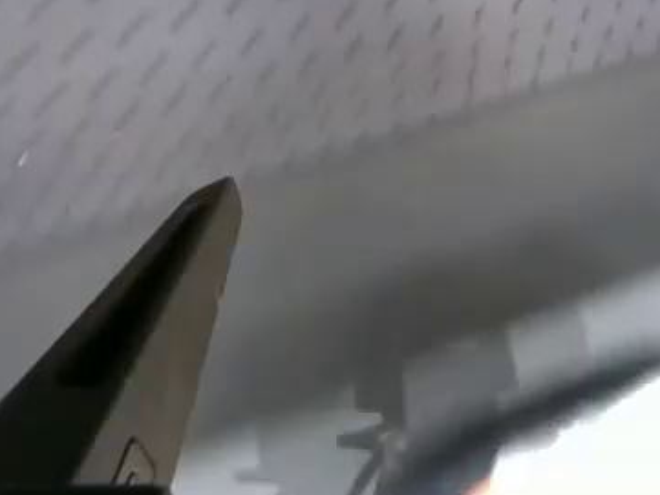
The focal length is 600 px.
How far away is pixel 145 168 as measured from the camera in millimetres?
362

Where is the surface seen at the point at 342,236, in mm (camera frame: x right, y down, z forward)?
(10, -7, 385)

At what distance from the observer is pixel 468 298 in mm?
352

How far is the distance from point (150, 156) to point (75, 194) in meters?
0.047

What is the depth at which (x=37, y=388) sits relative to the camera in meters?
0.089

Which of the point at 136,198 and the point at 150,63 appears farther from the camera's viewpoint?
the point at 136,198

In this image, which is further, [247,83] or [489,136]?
[489,136]

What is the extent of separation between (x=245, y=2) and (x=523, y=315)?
0.223 metres

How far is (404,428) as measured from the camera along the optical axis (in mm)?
327

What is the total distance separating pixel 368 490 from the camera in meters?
0.318

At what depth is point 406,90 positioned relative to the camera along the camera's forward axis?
37.2 centimetres

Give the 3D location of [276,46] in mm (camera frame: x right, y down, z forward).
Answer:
(-26, -105, 322)

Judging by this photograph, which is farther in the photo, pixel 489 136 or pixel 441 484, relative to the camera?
pixel 489 136

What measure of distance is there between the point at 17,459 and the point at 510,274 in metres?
0.311

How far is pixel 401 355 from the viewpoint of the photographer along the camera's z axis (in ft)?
1.133

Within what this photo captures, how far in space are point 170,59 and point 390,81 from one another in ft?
0.408

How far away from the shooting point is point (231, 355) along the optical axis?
1.195ft

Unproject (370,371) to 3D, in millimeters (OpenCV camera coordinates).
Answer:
(24, 70, 345)

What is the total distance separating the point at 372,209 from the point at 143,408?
1.002 ft

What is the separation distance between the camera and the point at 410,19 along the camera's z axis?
1.084 ft

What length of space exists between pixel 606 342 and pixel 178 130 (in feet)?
0.868
